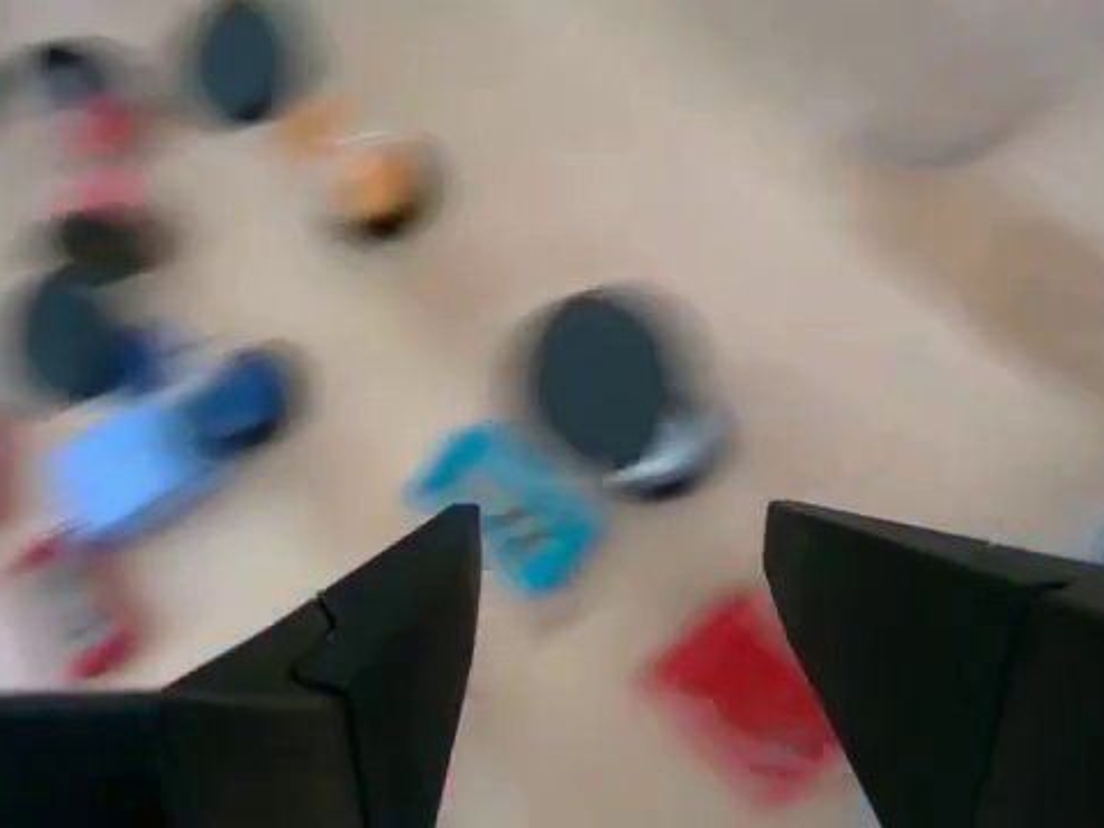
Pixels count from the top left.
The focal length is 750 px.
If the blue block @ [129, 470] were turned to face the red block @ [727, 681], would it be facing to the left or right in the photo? right
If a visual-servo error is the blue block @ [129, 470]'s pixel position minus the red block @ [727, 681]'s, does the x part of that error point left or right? left
